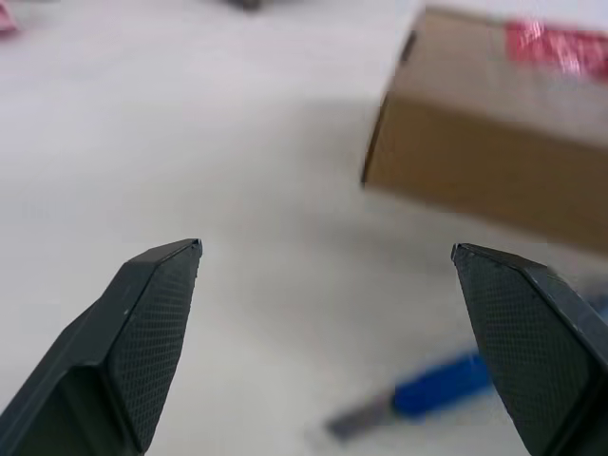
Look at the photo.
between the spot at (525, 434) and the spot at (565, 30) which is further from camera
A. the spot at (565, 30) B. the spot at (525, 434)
A
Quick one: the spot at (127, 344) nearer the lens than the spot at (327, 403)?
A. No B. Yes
B
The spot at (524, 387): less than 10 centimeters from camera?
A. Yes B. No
A
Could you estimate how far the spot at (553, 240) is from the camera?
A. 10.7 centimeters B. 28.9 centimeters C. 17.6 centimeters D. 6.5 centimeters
C
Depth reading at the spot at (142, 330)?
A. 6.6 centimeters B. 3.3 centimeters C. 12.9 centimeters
A
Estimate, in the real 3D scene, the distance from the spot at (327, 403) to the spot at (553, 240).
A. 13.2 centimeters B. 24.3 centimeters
A
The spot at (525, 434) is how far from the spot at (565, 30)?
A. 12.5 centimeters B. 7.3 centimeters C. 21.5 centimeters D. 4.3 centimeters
C
